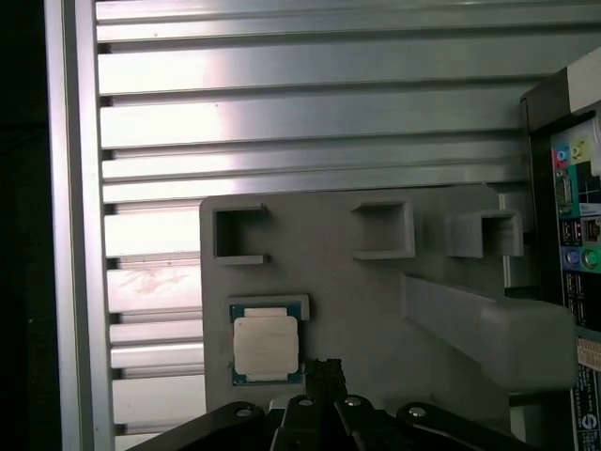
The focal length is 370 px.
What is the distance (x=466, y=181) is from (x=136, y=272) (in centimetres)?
25.2

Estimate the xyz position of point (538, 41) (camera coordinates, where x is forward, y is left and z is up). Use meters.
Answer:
(0.281, -0.183, 0.143)

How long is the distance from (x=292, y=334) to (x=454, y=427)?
0.159m

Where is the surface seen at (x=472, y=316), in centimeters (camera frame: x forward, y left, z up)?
(16.2, -7.6, -3.8)

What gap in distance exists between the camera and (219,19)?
0.277 metres

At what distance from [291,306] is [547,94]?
0.718 feet

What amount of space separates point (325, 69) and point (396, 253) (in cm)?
14.7

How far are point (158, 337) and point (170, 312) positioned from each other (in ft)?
0.067

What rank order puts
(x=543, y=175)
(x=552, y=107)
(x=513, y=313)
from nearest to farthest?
(x=513, y=313) → (x=552, y=107) → (x=543, y=175)

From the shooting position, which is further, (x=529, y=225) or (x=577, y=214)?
(x=529, y=225)

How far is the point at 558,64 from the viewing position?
0.280 metres

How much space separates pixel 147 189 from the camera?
272 mm

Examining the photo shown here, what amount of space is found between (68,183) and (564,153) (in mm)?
349

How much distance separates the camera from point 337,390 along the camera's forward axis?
130mm

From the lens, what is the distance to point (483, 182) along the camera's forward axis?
0.914 ft

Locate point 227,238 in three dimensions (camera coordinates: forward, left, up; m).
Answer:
(0.253, 0.048, -0.006)

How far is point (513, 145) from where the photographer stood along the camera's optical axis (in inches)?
10.99

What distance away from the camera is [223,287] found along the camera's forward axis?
0.867 ft

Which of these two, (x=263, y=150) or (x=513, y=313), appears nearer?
(x=513, y=313)

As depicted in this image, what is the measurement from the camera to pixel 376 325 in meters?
0.266

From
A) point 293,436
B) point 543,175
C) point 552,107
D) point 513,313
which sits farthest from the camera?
point 543,175

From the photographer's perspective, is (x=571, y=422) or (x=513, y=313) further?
(x=571, y=422)

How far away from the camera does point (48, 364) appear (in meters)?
1.080
